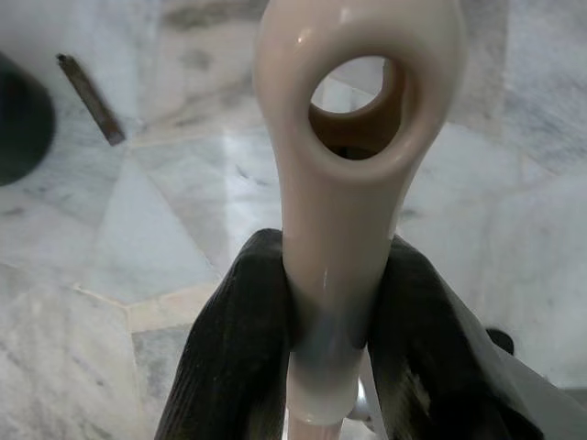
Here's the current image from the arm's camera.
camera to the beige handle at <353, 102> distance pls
Approx. 68.4 cm
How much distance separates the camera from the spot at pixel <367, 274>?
Approx. 7.0 cm
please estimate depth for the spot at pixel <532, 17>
Approx. 70.1 cm
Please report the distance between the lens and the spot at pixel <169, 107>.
Approx. 71.7 cm
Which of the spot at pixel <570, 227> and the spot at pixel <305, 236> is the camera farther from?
The spot at pixel <570, 227>
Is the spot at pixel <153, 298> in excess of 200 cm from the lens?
No
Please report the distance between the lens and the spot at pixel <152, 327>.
Approx. 71.0 cm
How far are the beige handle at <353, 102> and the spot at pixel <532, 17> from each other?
Approx. 37.5 cm
